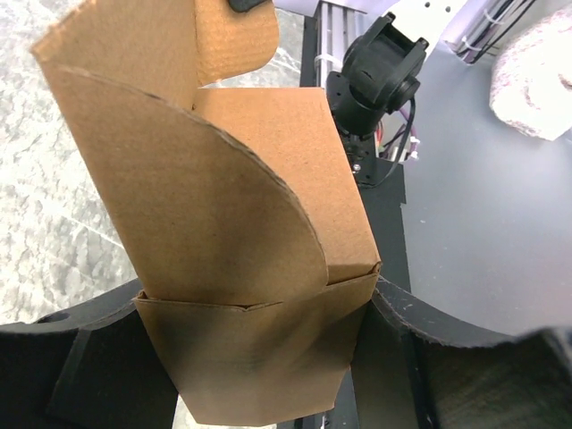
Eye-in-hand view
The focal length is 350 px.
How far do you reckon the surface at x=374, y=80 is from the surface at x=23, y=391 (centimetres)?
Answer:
40 centimetres
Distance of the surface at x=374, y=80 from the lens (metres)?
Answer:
0.38 metres
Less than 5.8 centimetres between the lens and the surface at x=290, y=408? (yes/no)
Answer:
No
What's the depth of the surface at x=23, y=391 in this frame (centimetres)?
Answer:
5 centimetres
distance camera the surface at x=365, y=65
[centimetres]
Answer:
38 centimetres
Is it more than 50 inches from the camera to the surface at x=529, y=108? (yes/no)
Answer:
No
